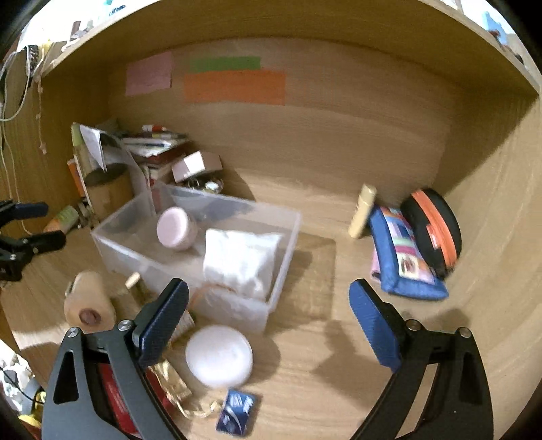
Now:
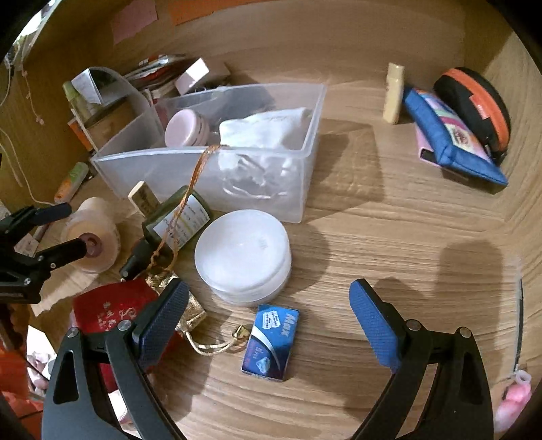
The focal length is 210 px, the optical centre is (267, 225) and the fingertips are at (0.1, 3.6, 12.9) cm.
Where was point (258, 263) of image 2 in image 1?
[231, 366]
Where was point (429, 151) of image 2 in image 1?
[378, 274]
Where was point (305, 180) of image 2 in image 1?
[270, 309]
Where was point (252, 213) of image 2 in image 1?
[229, 331]
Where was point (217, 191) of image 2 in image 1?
[200, 301]
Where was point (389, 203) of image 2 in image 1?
[334, 323]
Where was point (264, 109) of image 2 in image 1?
[246, 222]
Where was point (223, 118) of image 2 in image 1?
[210, 220]
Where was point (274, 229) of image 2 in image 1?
[243, 346]
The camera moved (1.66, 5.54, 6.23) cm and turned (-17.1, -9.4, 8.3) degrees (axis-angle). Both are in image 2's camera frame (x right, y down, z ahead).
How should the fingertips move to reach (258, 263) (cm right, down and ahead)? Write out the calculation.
Match in image 1: (231, 366)
Lens distortion: too large to triangulate
Depth by eye ≈ 12.4 cm
Right of the camera = (x - centre x) * depth / focal length = (258 - 267) * 12.4 / 210 = -0.5 cm
Down from the camera = (y - centre y) * depth / focal length = (263 - 225) * 12.4 / 210 = 2.2 cm
Offset = (right, down, depth) - fingertips = (-0.5, 2.2, 12.4) - (0.1, 3.6, 12.9) = (-0.6, -1.4, -0.5) cm
Between the fingers? maybe
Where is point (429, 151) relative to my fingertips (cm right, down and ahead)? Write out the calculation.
Match in image 1: (378, 274)
Lens distortion: too large to triangulate
Depth by eye ≈ 19.0 cm
Right of the camera ≈ 20.0 cm
Down from the camera ≈ -9.1 cm
Offset = (right, down, depth) - fingertips = (20.0, -9.1, 19.0) - (0.1, 3.6, 12.9) = (19.9, -12.7, 6.1) cm
Between the fingers? no
